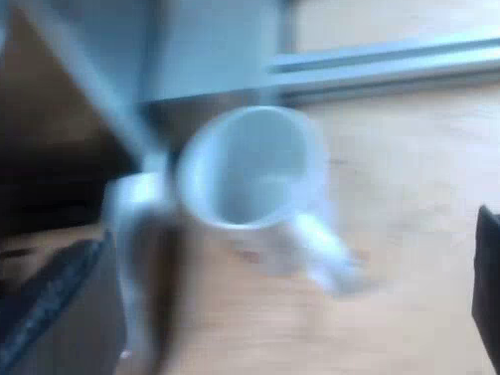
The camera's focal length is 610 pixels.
object length the white mug (inches): 4
the handle at (333, 268) depth estimate (inches): 13
the white mug width (inches): 3
